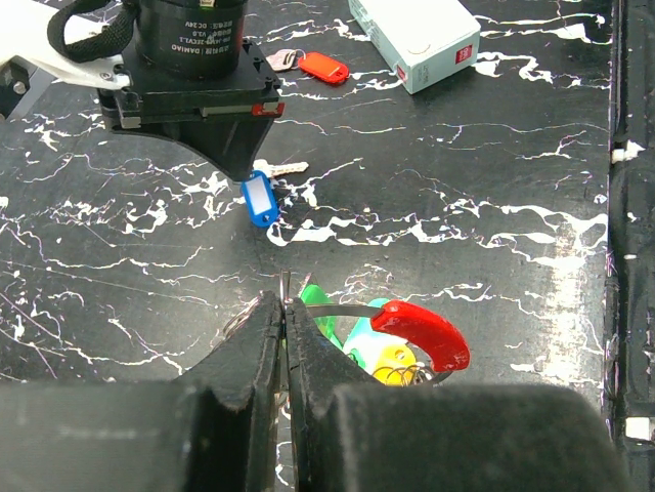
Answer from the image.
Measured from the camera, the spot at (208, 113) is 0.24 m away.
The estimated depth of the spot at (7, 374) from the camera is 0.33 m.
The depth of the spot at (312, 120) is 0.36 m.
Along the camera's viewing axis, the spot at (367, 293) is 0.29 m out.
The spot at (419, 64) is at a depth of 0.32 m.
